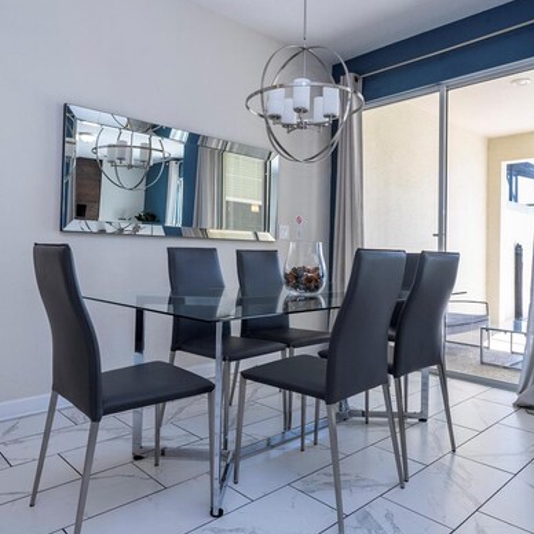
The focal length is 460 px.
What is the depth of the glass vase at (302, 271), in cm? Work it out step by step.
Endpoints: (305, 241), (305, 295)
Real span ≈ 27.1 cm
Span in the image = 295 - 241 = 54 px
Distance = focal length * real span / span in the image = 460 * 27.1 / 54 = 230.9 cm
